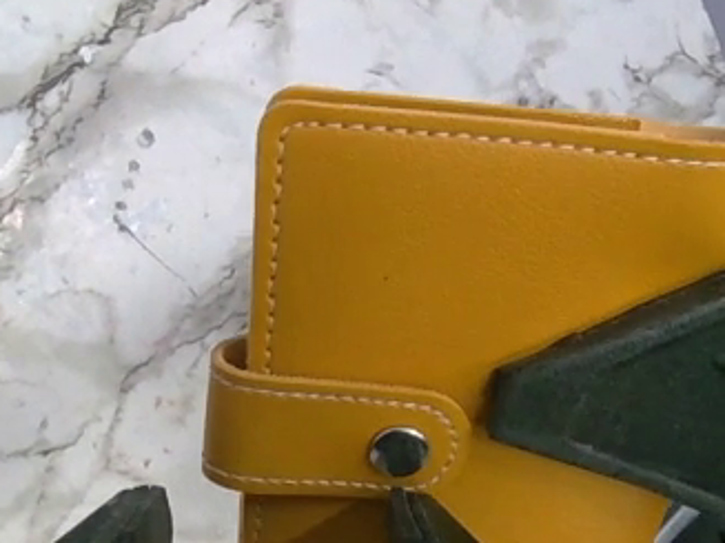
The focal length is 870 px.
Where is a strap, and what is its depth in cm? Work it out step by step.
Location: (280, 435)
Opposite edges: (209, 406), (452, 474)
Size in pixels = sqrt((452 - 209)^2 + (474 - 406)^2) = 252 px
Physical size ≈ 4.1 cm
Distance from the camera = focal length * physical size / size in pixels = 870 * 4.1 / 252 = 14.2 cm
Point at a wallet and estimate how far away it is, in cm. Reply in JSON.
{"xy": [437, 238], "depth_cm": 12.9}
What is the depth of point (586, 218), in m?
0.128
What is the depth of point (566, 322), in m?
0.136
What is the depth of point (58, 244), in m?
0.320
